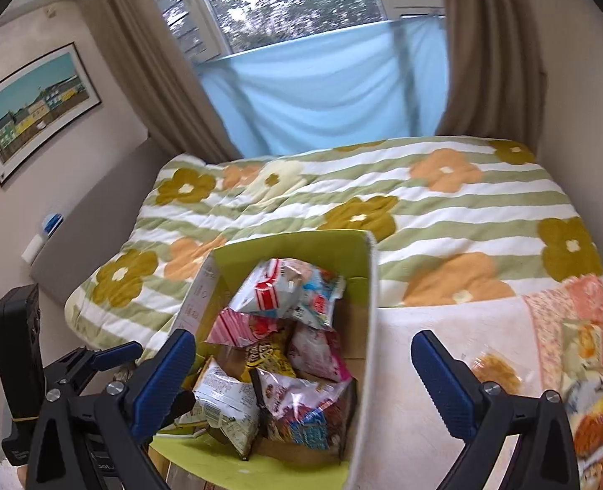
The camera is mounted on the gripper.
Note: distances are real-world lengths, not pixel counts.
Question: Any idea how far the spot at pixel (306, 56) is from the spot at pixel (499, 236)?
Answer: Roughly 48.8 in.

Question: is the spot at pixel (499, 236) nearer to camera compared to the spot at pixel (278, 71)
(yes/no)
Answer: yes

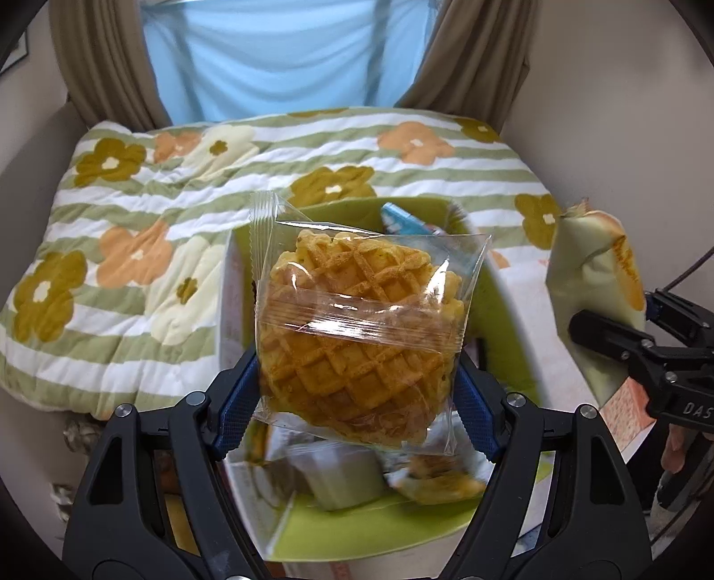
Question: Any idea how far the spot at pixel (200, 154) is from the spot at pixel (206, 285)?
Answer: Roughly 21.1 in.

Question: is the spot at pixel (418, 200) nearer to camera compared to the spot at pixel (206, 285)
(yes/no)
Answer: yes

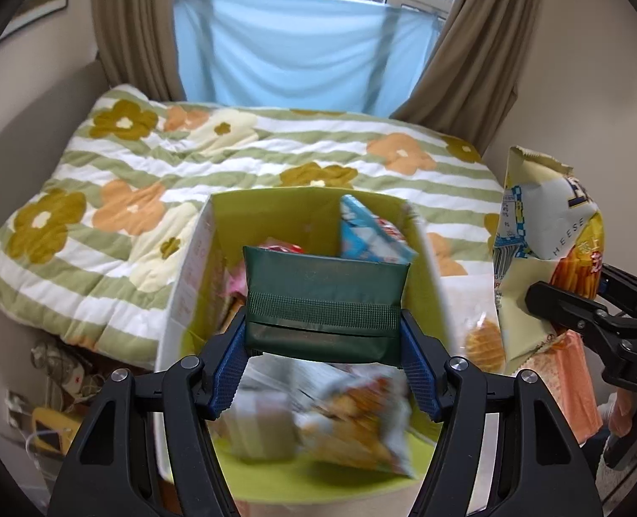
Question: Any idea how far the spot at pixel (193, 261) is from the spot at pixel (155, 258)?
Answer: Roughly 16.8 in.

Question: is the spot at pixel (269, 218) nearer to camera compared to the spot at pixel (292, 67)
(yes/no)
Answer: yes

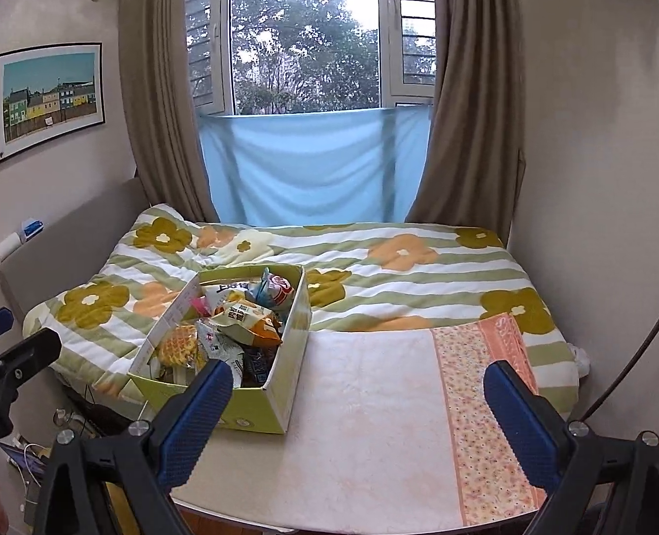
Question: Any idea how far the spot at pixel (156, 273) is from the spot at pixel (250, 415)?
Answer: Roughly 40.0 in.

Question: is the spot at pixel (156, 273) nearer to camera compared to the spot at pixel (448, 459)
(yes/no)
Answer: no

